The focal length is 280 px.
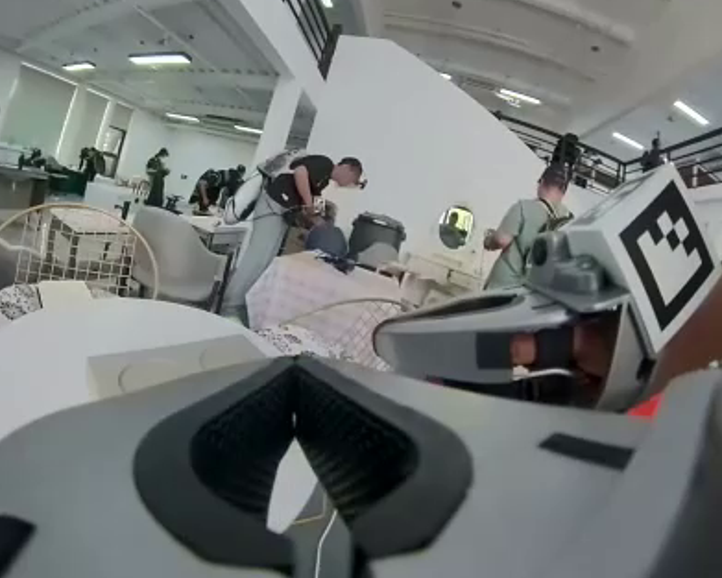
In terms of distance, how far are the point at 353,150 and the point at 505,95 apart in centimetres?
609.1

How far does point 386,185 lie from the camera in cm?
349.3

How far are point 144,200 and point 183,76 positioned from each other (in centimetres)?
229.3

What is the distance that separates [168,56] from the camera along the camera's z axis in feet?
6.61

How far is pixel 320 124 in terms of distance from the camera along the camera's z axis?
339.2 centimetres

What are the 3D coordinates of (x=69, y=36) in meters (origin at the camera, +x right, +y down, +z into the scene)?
(-4.083, -3.479, 1.505)

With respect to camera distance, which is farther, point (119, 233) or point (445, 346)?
point (119, 233)

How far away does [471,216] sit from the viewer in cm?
352.1

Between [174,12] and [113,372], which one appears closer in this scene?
[113,372]

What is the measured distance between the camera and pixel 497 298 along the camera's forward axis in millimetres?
183

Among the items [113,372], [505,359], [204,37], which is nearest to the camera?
[505,359]

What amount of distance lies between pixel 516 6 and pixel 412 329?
24.086ft

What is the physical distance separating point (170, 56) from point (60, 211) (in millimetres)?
2501

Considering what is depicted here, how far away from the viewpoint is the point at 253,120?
14.541 ft

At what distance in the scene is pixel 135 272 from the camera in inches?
39.83

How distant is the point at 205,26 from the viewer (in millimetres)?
1853

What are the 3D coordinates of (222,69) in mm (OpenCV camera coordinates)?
(-1902, -3150, 2877)

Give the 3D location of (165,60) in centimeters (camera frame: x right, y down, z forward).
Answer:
(-229.6, -273.2, 209.0)

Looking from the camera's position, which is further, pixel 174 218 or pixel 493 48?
pixel 493 48

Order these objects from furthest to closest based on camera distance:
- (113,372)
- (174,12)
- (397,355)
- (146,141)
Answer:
(146,141) > (174,12) > (113,372) > (397,355)

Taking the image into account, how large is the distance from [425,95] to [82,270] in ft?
13.59

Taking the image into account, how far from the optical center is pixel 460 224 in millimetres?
3551

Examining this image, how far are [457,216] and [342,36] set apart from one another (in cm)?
313.1
